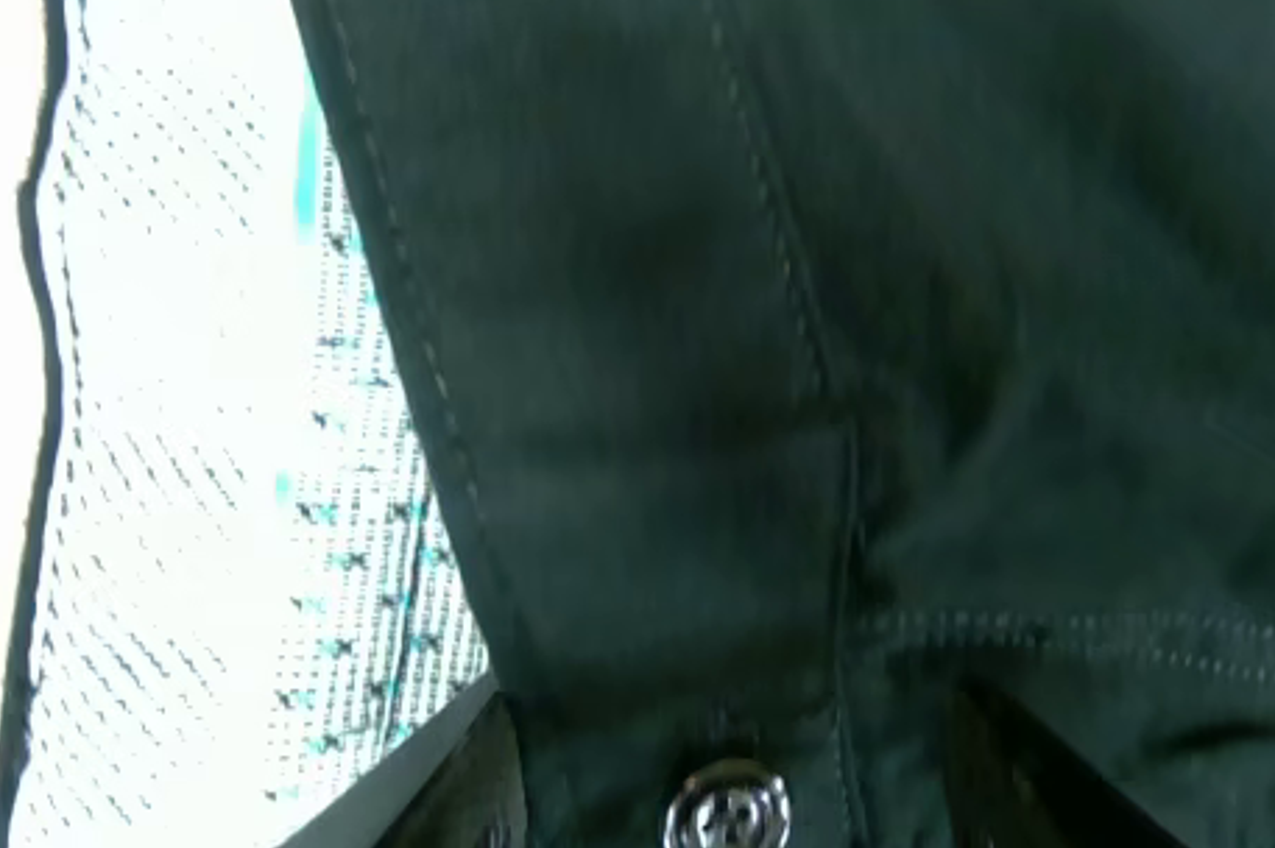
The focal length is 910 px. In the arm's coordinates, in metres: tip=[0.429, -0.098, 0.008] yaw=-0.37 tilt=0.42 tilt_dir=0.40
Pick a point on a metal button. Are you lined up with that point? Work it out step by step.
Metal button: pixel (729, 807)
Spot straight below the gripper: (706, 661)
Error right in the picture ≈ 0.002 m
Error up in the picture ≈ -0.019 m
Picture right, in the arm's axes = (cos(yaw), sin(yaw)) = (cos(-0.37), sin(-0.37)) = (0.932, -0.362)
Picture up, in the arm's axes = (-sin(yaw), cos(yaw)) = (0.362, 0.932)
Move = error right × picture right + error up × picture up = 0.002 × (0.932, -0.362) + (-0.019) × (0.362, 0.932) = (-0.005, -0.018) m
New position = tip + move = (0.429, -0.098) + (-0.005, -0.018) = (0.424, -0.116) m
Distance to move = √((-0.005)² + (-0.018)²) = 0.019 m
Lined up (within 0.02 m)? 0.019 < 0.02, so yes
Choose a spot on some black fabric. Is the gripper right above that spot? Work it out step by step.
Black fabric: pixel (1002, 246)
Spot straight below the gripper: (706, 661)
Error right in the picture ≈ 0.038 m
Error up in the picture ≈ 0.049 m
Picture right, in the arm's axes = (cos(yaw), sin(yaw)) = (cos(-0.37), sin(-0.37)) = (0.932, -0.362)
Picture up, in the arm's axes = (-sin(yaw), cos(yaw)) = (0.362, 0.932)
Move = error right × picture right + error up × picture up = 0.038 × (0.932, -0.362) + 0.049 × (0.362, 0.932) = (0.053, 0.032) m
New position = tip + move = (0.429, -0.098) + (0.053, 0.032) = (0.482, -0.066) m
Distance to move = √(0.053² + 0.032²) = 0.062 m
Lined up (within 0.02 m)? 0.062 ≥ 0.02, so no
